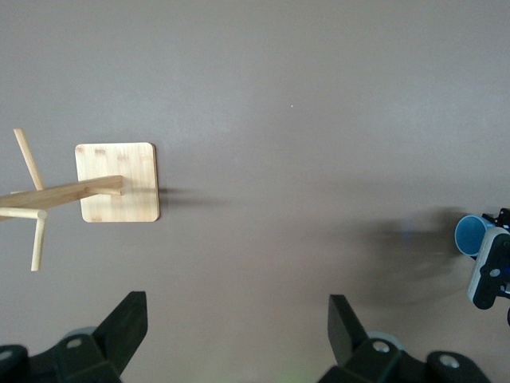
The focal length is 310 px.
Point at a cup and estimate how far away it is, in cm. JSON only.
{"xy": [471, 234], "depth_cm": 58.4}
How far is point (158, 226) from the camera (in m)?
0.640
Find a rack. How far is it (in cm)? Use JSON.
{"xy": [119, 183], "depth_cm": 60.6}
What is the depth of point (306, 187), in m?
0.618
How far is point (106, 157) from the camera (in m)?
0.613
